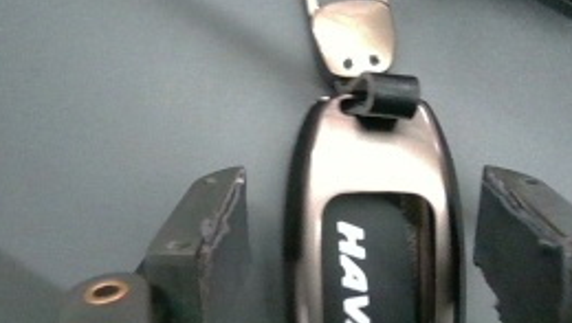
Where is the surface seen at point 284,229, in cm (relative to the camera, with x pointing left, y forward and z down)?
(0.0, 9.4, 1.4)

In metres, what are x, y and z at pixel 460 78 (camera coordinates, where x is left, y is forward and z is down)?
(-0.048, 0.127, -0.023)

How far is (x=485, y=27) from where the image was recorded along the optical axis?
12.9 centimetres

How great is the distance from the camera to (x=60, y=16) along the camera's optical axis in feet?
0.43

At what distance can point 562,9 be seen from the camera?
12.9cm

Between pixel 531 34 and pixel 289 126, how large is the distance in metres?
0.07

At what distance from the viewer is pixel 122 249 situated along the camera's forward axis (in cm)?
12.3

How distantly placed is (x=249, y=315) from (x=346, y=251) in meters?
0.04

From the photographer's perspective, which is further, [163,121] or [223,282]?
[163,121]

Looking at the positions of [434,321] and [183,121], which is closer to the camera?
[434,321]

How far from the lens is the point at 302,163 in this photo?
0.10m

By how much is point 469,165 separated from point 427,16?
43 millimetres

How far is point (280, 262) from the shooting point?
0.394ft

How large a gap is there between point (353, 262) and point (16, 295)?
0.284ft

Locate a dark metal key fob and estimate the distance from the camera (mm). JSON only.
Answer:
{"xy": [370, 275], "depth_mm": 88}

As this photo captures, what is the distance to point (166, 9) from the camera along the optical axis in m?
0.13

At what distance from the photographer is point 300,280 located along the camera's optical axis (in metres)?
0.09

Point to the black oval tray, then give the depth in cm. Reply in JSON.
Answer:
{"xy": [23, 78], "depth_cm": 13.0}
